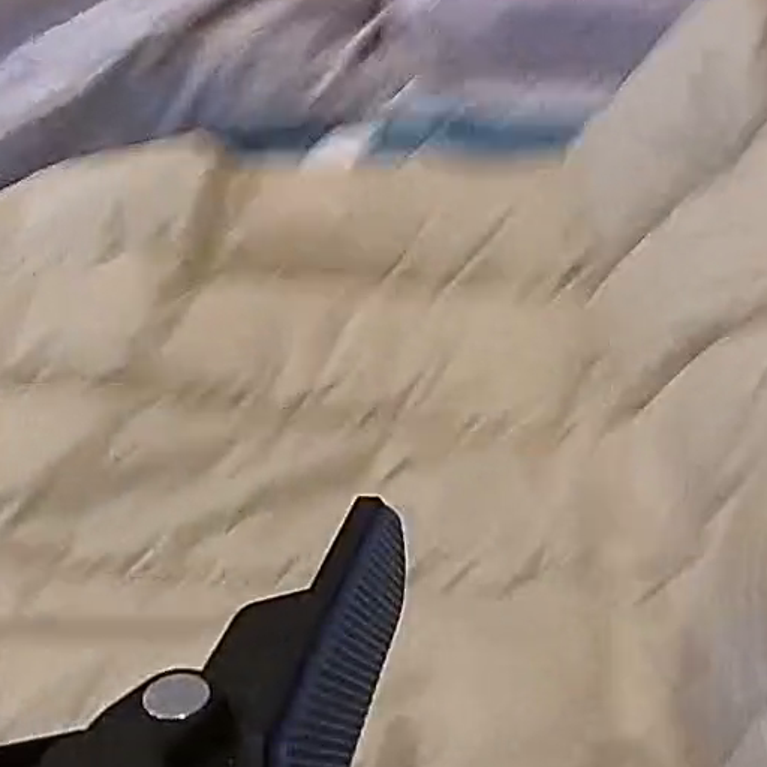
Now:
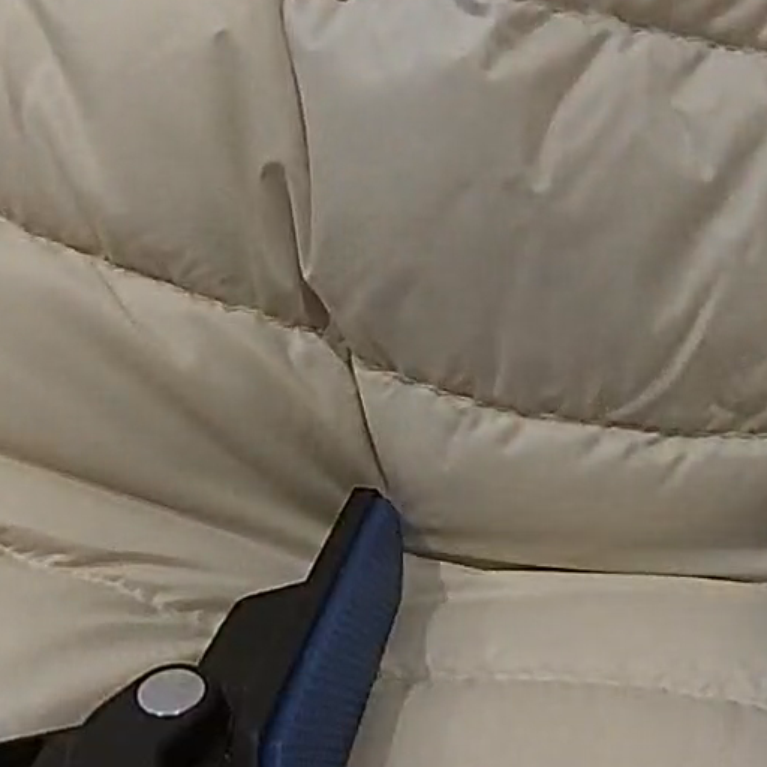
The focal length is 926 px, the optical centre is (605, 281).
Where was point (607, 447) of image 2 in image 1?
hidden
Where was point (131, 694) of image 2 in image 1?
on the gripper
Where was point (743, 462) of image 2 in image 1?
hidden
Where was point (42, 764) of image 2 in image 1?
on the gripper
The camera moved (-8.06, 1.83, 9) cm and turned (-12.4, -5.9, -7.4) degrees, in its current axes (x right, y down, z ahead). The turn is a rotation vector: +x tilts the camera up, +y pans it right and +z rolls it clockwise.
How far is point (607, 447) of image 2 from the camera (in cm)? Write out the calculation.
In image 1: hidden, so can't triangulate
Depth ≈ 11.5 cm
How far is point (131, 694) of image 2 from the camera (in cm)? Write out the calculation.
In image 1: it moves with the camera, so can't triangulate
Depth ≈ 7.0 cm
